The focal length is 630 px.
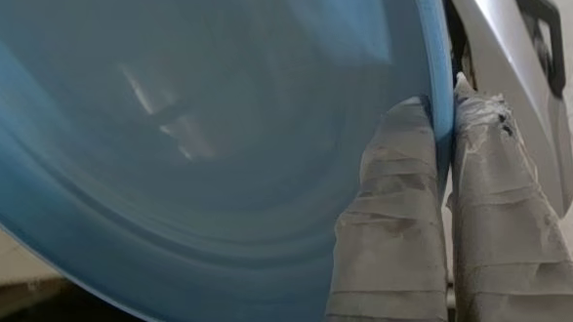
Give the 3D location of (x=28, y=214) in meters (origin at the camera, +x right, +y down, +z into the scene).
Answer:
(-0.081, 0.017, 0.218)

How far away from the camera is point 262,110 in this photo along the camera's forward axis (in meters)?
0.190

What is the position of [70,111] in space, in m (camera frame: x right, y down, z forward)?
(-0.068, -0.016, 0.217)

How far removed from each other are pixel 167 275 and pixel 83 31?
81 millimetres

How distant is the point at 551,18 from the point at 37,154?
2.683 feet

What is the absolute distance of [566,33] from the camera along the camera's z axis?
3.525ft

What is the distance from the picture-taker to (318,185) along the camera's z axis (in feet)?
0.613

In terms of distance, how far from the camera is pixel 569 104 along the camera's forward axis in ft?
3.776

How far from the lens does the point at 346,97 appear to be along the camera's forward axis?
0.548 feet

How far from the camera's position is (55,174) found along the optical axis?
22.1 centimetres

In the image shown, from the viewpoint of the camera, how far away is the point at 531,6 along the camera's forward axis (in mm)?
865

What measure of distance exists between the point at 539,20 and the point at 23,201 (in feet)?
2.692

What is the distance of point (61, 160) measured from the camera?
22.1 cm

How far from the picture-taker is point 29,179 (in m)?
0.220

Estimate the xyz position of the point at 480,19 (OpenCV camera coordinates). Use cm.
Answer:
(28.5, -20.7, 88.0)
